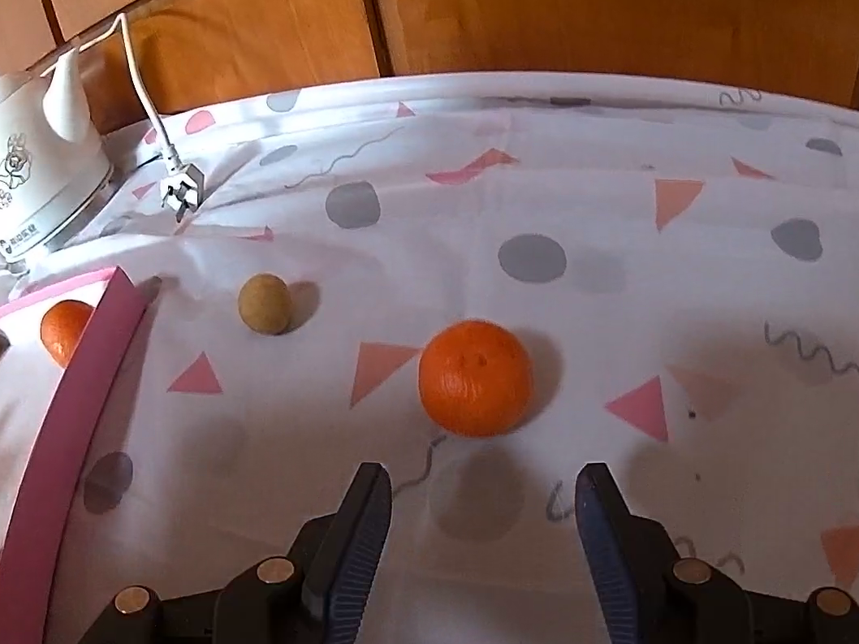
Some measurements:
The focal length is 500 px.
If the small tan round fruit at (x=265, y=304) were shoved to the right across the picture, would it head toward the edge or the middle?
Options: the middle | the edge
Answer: the middle
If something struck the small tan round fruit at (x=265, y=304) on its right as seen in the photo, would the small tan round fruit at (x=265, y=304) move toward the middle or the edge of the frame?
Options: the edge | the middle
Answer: the edge
